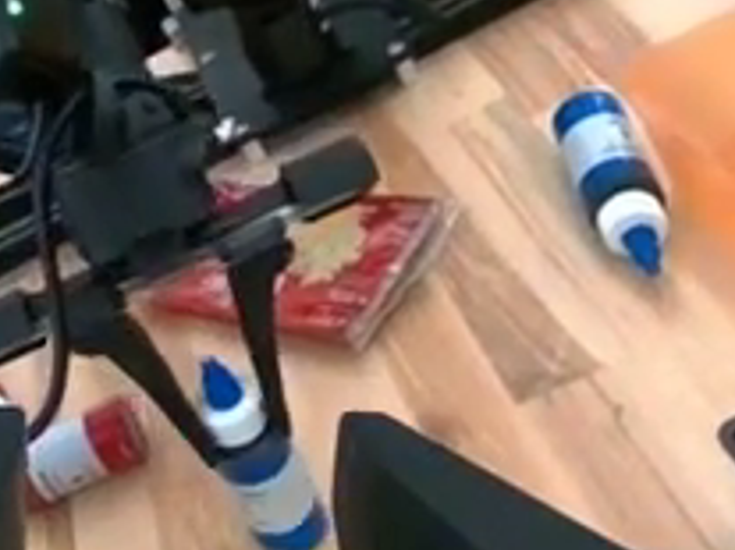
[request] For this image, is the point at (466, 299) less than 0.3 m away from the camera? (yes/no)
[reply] No.
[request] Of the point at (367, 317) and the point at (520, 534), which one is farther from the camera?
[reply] The more distant is the point at (367, 317).
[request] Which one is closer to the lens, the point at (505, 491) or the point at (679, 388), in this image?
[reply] Closer: the point at (505, 491)
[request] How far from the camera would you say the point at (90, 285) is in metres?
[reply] Roughly 0.447 m from the viewpoint.
